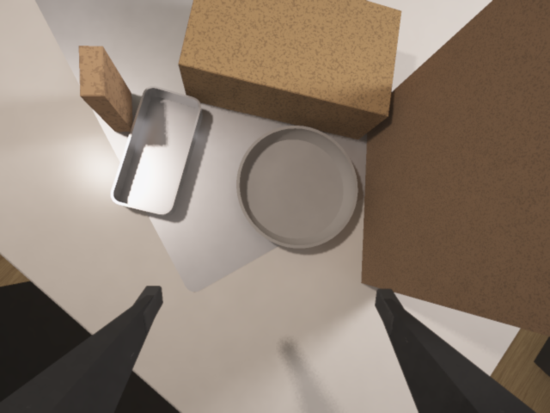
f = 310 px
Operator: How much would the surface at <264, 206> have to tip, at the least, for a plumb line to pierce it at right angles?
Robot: 0 deg
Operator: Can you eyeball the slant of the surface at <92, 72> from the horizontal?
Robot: 0 deg
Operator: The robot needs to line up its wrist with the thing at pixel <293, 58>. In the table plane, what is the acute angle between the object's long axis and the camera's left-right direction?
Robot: 10 deg
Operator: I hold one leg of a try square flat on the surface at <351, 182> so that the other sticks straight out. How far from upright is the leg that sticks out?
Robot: 66 deg
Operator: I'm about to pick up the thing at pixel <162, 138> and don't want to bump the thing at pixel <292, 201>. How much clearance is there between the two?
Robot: 5.0 centimetres
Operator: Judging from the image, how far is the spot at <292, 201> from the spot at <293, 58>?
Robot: 13.5 centimetres
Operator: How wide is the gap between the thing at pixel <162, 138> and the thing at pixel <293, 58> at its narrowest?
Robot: 0.4 centimetres
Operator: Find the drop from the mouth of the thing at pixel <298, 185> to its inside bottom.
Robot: 1.5 centimetres
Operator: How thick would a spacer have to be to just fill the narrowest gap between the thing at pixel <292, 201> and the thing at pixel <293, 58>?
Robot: 0.7 centimetres
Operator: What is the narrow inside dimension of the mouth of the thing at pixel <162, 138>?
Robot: 5.2 centimetres
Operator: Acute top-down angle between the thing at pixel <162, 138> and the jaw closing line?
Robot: 77 deg
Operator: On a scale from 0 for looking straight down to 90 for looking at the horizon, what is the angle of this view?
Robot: 11 deg
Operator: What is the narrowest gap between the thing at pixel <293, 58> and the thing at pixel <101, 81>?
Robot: 5.4 centimetres
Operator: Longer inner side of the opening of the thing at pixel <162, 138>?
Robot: 11.5 centimetres
